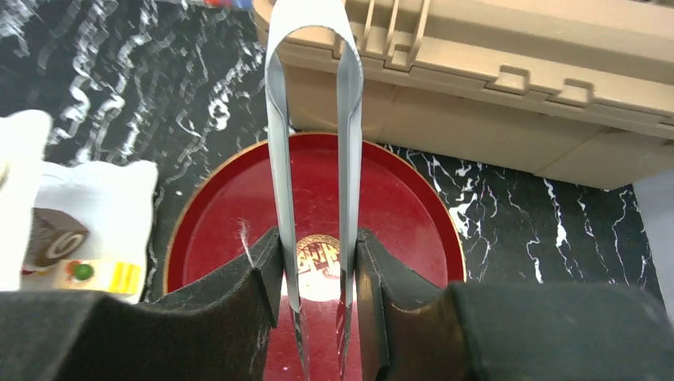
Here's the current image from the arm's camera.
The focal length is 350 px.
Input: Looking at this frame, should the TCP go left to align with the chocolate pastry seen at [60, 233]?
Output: Yes
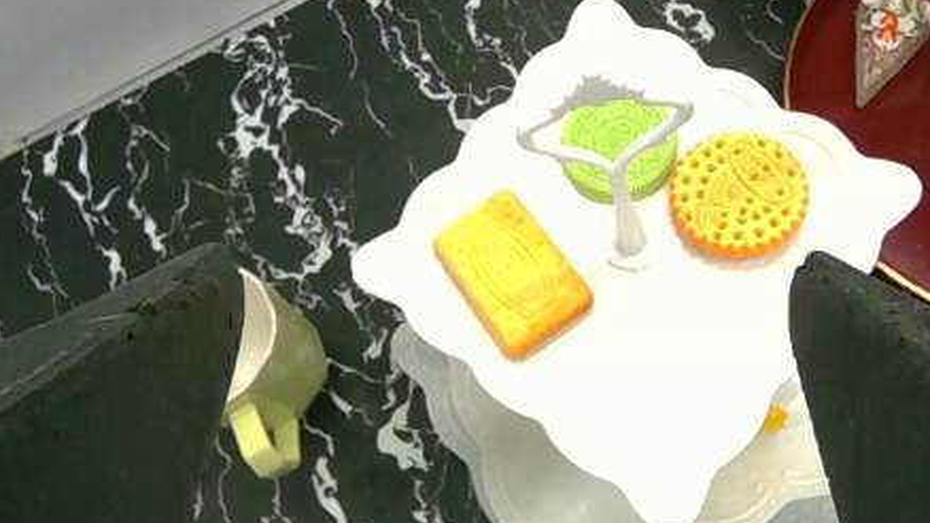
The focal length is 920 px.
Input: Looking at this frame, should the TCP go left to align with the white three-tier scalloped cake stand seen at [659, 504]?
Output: No
